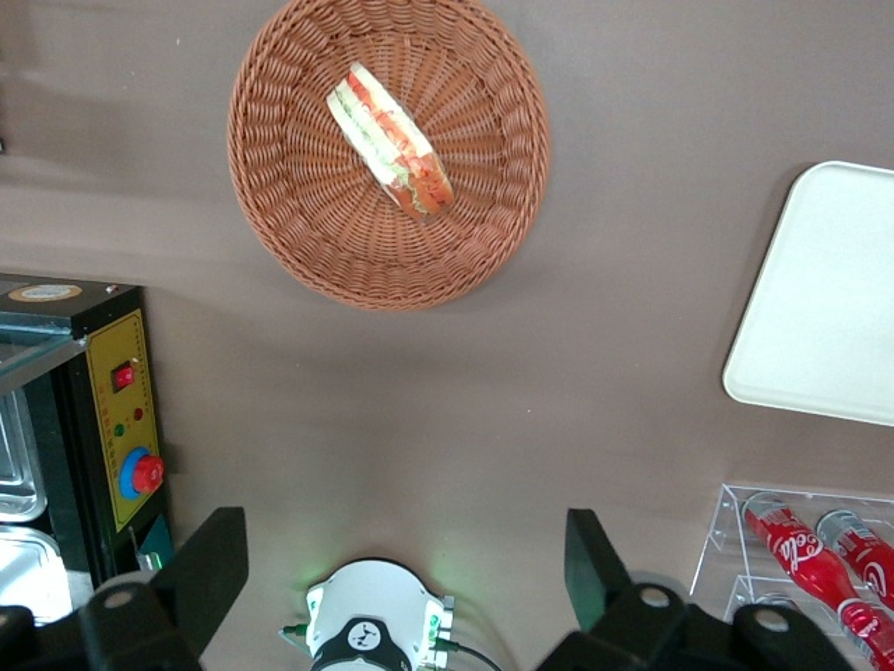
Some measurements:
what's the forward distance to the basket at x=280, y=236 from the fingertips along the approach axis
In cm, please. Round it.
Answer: 39 cm or so.
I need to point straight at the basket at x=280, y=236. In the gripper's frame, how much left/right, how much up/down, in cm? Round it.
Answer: To line the gripper up with the basket at x=280, y=236 in its own frame, it should move 15 cm left and 9 cm up.
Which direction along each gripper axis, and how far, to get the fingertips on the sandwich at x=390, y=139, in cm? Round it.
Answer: Shift 4 cm left, 17 cm up and 31 cm forward.
